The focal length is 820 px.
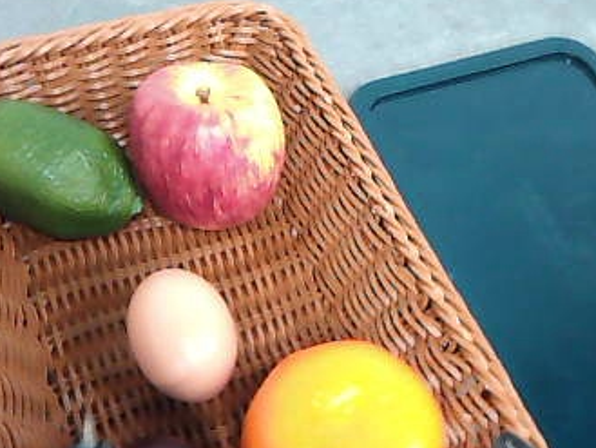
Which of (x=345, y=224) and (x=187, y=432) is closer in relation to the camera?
(x=187, y=432)

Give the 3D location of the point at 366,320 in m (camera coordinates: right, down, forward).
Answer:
(0.031, 0.043, 0.368)

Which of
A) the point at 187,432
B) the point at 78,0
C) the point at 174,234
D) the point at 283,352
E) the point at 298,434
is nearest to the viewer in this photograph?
the point at 298,434

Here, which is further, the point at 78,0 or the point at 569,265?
the point at 78,0

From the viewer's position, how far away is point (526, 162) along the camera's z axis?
0.458 meters

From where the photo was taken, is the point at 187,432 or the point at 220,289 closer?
the point at 187,432

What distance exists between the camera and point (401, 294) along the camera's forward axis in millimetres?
350

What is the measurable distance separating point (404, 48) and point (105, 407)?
28.3cm

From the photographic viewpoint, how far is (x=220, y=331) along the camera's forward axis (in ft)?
1.098

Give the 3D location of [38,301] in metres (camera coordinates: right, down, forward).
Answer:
(-0.118, 0.036, 0.375)

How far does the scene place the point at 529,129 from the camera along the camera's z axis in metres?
0.472

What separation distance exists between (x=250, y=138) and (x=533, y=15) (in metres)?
0.261

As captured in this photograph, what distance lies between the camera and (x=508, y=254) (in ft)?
1.383

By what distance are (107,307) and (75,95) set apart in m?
0.110

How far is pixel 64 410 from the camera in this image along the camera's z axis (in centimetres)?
34.9

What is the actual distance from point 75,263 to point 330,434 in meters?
0.163

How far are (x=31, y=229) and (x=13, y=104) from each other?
0.061 metres

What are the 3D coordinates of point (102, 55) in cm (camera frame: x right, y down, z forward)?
(-9.5, -8.1, 40.5)

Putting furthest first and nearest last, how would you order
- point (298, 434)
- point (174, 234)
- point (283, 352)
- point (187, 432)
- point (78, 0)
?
point (78, 0)
point (174, 234)
point (283, 352)
point (187, 432)
point (298, 434)

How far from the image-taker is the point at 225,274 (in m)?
0.395

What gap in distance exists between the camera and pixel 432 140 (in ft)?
1.511

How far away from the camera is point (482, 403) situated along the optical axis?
12.41 inches

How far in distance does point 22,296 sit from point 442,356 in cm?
18.8
